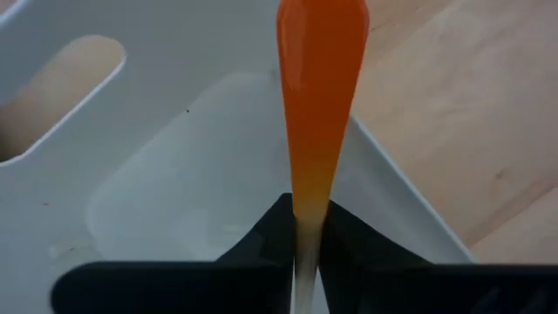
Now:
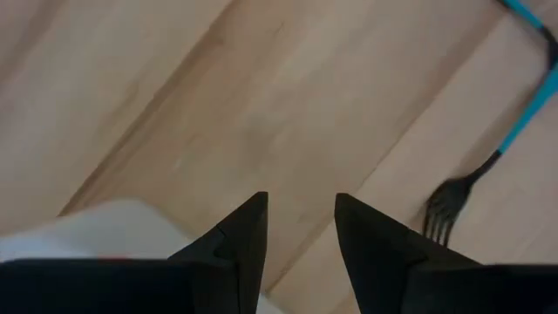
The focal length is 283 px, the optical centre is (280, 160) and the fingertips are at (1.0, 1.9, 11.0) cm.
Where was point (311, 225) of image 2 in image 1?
[513, 192]
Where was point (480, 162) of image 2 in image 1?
out of view
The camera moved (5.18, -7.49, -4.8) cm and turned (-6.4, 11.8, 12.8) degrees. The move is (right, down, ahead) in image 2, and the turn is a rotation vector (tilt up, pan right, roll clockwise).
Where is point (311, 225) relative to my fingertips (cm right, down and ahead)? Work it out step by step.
Same point in image 1: (513, 192)
Lens distortion: small
With the camera's turn undone = (513, 192) rotated by (6.4, -11.8, -12.8) degrees = (427, 119)
Shift in x = 427 - 311 = 116 px
Pixels from centre = 427 - 280 = 147 px
Depth = (focal length * move right - pixels from centre * move ahead) / shift = (283 * 5.18 - 147 * (-4.8)) / 116 = (1465.94 - (-705.6)) / 116 = 2171.54 / 116 = 18.7 cm
Right of the camera = (x - centre x) * depth / focal length = (311 - 280) * 18.7 / 283 = 2.0 cm
Down from the camera = (y - centre y) * depth / focal length = (225 - 160) * 18.7 / 283 = 4.3 cm
From the fingertips = (right, down, depth) - fingertips = (2.0, 4.3, 18.7) - (1.0, 1.9, 11.0) = (1.0, 2.4, 7.7) cm
Would closing now pinch that exact spot? no
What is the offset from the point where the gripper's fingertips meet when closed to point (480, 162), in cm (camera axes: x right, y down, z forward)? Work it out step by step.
Same point in image 1: out of view, so can't triangulate
Estimated depth ~ 20.3 cm
Right of the camera ~ 14.5 cm
Down from the camera ~ 0.2 cm
From the fingertips = (right, down, depth) - fingertips = (14.5, 0.2, 20.3) - (1.0, 1.9, 11.0) = (13.5, -1.7, 9.3) cm
Would closing now pinch that exact spot? no
